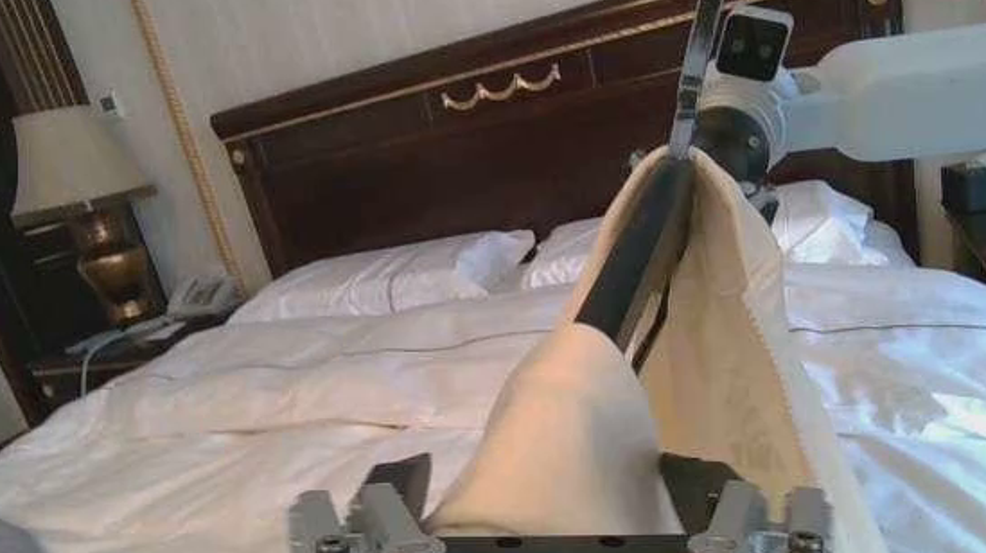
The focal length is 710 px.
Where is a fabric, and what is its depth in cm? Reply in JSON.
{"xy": [415, 275], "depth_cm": 180.4}
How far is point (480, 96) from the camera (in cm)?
195.6
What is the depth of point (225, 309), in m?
2.297
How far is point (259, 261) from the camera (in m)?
2.481
